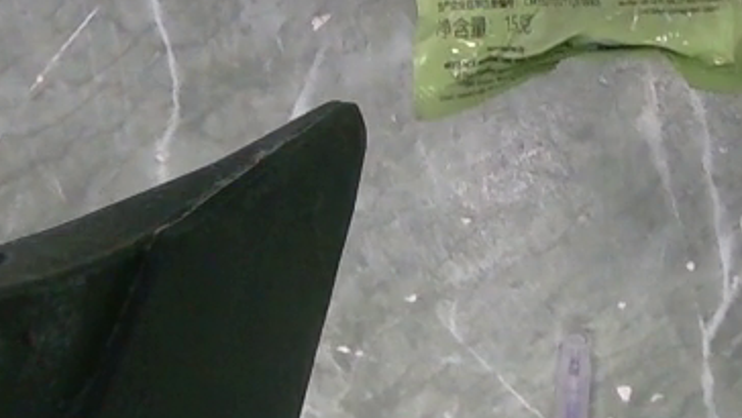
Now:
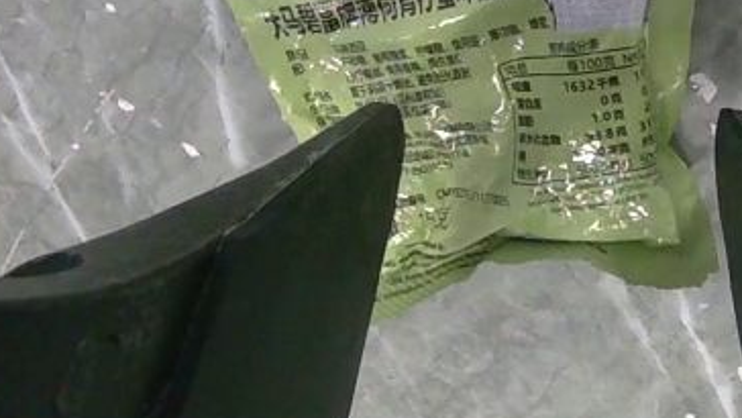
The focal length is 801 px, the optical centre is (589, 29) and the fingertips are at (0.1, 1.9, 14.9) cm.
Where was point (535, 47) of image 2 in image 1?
out of view
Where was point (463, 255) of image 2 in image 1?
[542, 56]
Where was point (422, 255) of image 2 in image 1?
[499, 60]
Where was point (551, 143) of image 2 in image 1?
out of view
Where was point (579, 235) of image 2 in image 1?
[653, 41]
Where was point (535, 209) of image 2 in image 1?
[623, 9]
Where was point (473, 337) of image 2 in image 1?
[514, 164]
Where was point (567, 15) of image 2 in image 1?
out of view
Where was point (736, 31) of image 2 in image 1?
out of view
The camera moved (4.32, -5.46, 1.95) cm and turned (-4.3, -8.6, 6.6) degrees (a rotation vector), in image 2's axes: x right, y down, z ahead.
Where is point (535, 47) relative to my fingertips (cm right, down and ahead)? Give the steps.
Same point in image 1: out of view, so can't triangulate
Estimated depth: about 14.8 cm
Right of the camera = (x - centre x) * depth / focal length = (535 - 589) * 14.8 / 801 = -1.0 cm
Down from the camera = (y - centre y) * depth / focal length = (47 - 29) * 14.8 / 801 = 0.3 cm
From the fingertips = (right, down, depth) - fingertips = (-1.0, 0.3, 14.8) - (0.1, 1.9, 14.9) = (-1.1, -1.6, -0.1) cm
Between the fingers? maybe
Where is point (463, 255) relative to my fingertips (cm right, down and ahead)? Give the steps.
Same point in image 1: (542, 56)
Lens distortion: small
Without the rotation = (542, 56) rotated by (4.3, 8.6, -6.6) degrees = (662, -6)
Shift in y = -6 - 255 = -261 px
Pixels from centre = -6 - 29 = -35 px
Depth = (focal length * move down - pixels from centre * move ahead) / shift = (801 * (-5.46) - (-35) * 1.95) / (-261) = (-4373.46 - (-68.25)) / (-261) = -4305.21 / (-261) = 16.5 cm
Right of the camera = (x - centre x) * depth / focal length = (463 - 589) * 16.5 / 801 = -2.6 cm
Down from the camera = (y - centre y) * depth / focal length = (255 - 29) * 16.5 / 801 = 4.7 cm
From the fingertips = (right, down, depth) - fingertips = (-2.6, 4.7, 16.5) - (0.1, 1.9, 14.9) = (-2.7, 2.8, 1.6) cm
Between the fingers? no
